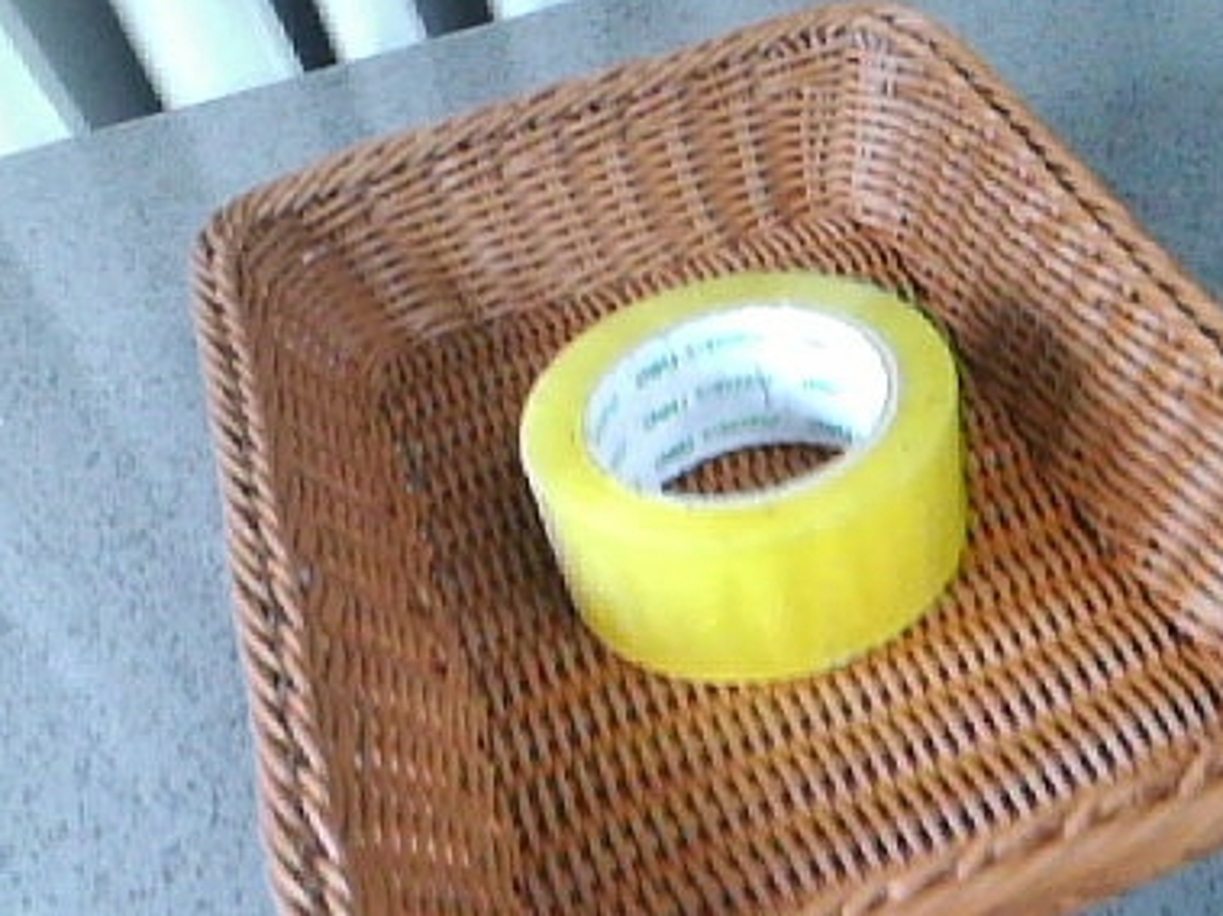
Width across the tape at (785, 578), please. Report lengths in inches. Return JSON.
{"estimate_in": 4.1}

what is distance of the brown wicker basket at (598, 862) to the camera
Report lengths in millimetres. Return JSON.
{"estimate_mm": 362}

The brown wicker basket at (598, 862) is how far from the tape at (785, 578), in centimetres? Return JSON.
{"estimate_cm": 7.8}

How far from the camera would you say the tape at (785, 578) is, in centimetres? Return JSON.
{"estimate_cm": 36.9}

